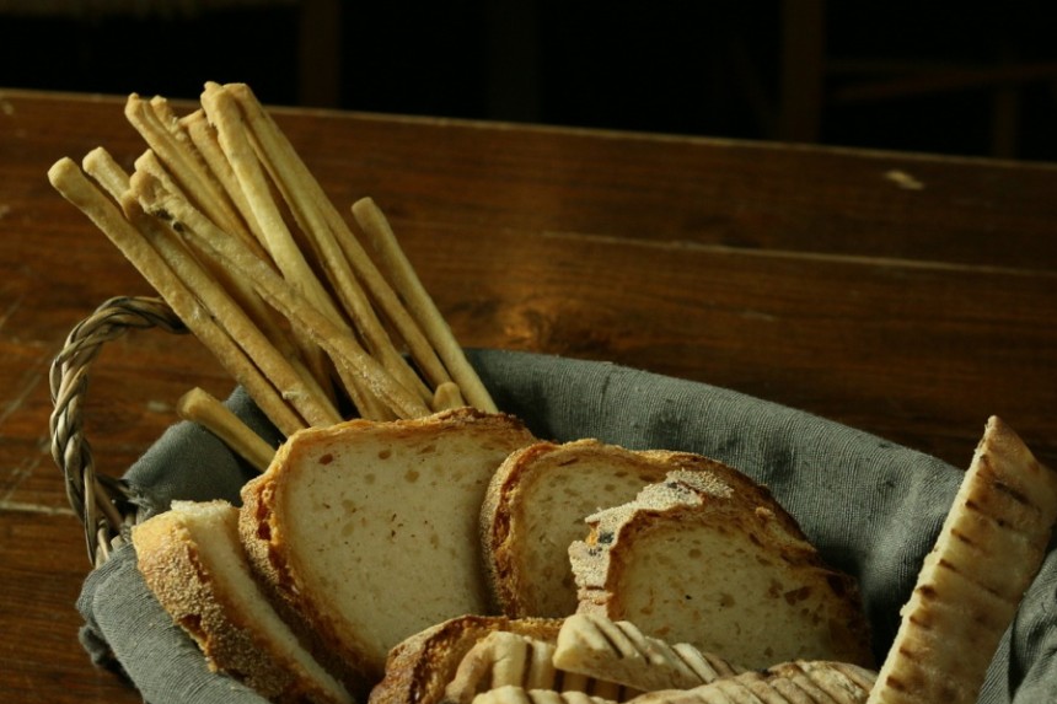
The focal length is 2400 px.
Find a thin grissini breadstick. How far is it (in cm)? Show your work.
Pixel: (298, 262)
Edges: (204, 92), (385, 417)
Apparent size = sqrt((385 - 204)**2 + (417 - 92)**2) = 372 px
True size ~ 13.5 cm
Distance = focal length * true size / apparent size = 2400 * 13.5 / 372 = 87.1 cm
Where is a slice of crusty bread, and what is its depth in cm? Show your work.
Pixel: (719, 576)
Edges: (590, 531), (867, 628)
Apparent size = sqrt((867 - 590)**2 + (628 - 531)**2) = 293 px
True size ~ 10.0 cm
Distance = focal length * true size / apparent size = 2400 * 10.0 / 293 = 81.9 cm
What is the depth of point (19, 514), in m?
0.935
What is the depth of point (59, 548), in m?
0.916
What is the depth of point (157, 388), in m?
1.018
